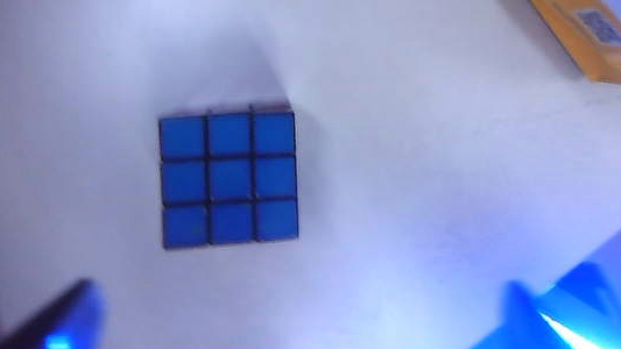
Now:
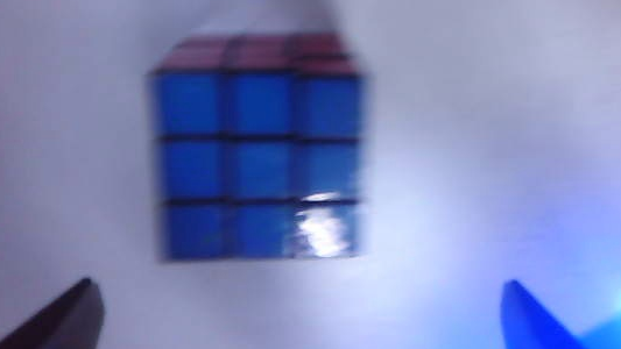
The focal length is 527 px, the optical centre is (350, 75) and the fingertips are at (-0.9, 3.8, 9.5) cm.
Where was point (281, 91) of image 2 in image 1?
[244, 125]
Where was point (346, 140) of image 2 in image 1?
[287, 155]
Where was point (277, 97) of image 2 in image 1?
[242, 128]
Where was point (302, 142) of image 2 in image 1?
[258, 157]
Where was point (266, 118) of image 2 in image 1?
[234, 142]
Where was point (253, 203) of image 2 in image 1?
[223, 203]
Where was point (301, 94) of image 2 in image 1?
[257, 126]
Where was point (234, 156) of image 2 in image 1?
[214, 170]
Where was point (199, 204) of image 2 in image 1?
[189, 206]
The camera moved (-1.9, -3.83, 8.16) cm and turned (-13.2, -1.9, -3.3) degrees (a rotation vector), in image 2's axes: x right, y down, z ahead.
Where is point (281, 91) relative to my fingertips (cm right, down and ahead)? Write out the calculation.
Same point in image 1: (244, 125)
Lens distortion: small
With the camera's turn undone = (244, 125) rotated by (13.2, 1.9, 3.3) degrees = (262, -3)
Shift in y = -3 - 91 = -94 px
Pixels from centre = -3 - 75 = -78 px
Depth = (focal length * move down - pixels from centre * move ahead) / shift = (527 * (-3.83) - (-78) * 8.16) / (-94) = (-2018.41 - (-636.48)) / (-94) = -1381.93 / (-94) = 14.7 cm
Right of the camera = (x - centre x) * depth / focal length = (281 - 350) * 14.7 / 527 = -1.9 cm
Down from the camera = (y - centre y) * depth / focal length = (91 - 75) * 14.7 / 527 = 0.4 cm
From the fingertips = (right, down, depth) - fingertips = (-1.9, 0.4, 14.7) - (-0.9, 3.8, 9.5) = (-1.0, -3.4, 5.2) cm
Between the fingers? no
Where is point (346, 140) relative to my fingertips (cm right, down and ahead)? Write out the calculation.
Same point in image 1: (287, 155)
Lens distortion: small
With the camera's turn undone = (287, 155) rotated by (13.2, 1.9, 3.3) degrees = (304, 30)
Shift in y = 30 - 140 = -110 px
Pixels from centre = 30 - 75 = -45 px
Depth = (focal length * move down - pixels from centre * move ahead) / shift = (527 * (-3.83) - (-45) * 8.16) / (-110) = (-2018.41 - (-367.2)) / (-110) = -1651.21 / (-110) = 15.0 cm
Right of the camera = (x - centre x) * depth / focal length = (346 - 350) * 15.0 / 527 = -0.1 cm
Down from the camera = (y - centre y) * depth / focal length = (140 - 75) * 15.0 / 527 = 1.9 cm
From the fingertips = (right, down, depth) - fingertips = (-0.1, 1.9, 15.0) - (-0.9, 3.8, 9.5) = (0.8, -1.9, 5.5) cm
Between the fingers? no
